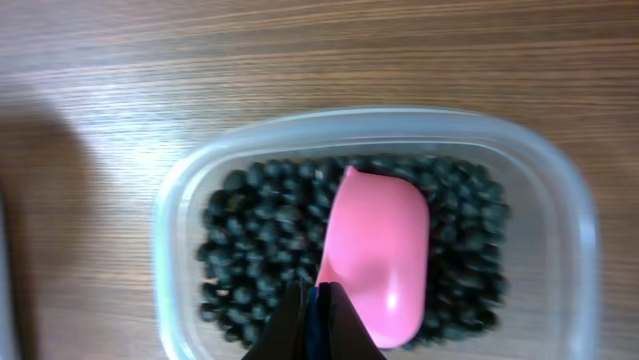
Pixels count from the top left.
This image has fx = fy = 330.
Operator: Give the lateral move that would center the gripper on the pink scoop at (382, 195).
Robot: It comes to 2.8 centimetres to the right.
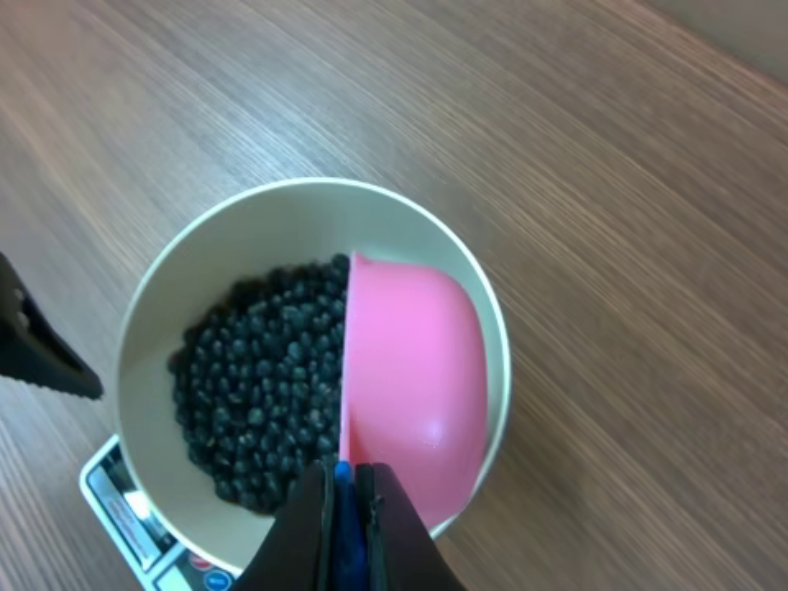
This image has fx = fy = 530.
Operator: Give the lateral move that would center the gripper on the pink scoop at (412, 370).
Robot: It comes to 1.4 centimetres to the right.
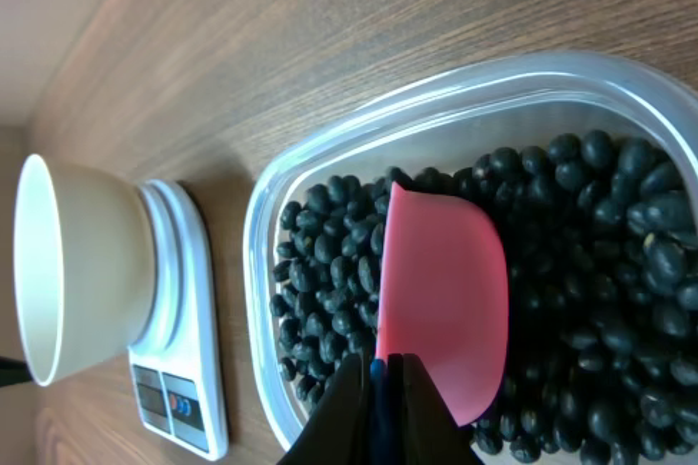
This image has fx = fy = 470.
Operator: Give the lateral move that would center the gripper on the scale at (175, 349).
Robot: It comes to 16.3 centimetres to the left.
